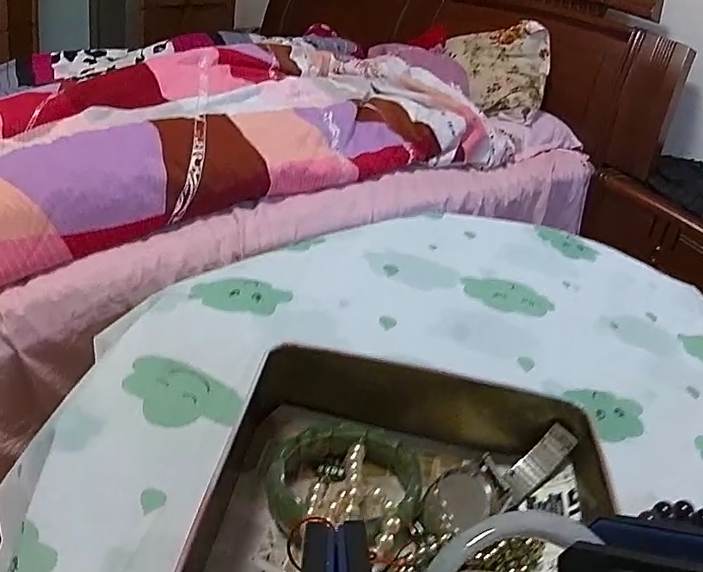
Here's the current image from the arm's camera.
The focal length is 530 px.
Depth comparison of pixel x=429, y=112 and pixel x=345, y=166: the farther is pixel x=429, y=112.
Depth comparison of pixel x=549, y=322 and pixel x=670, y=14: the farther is pixel x=670, y=14.
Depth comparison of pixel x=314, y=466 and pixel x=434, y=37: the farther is pixel x=434, y=37.
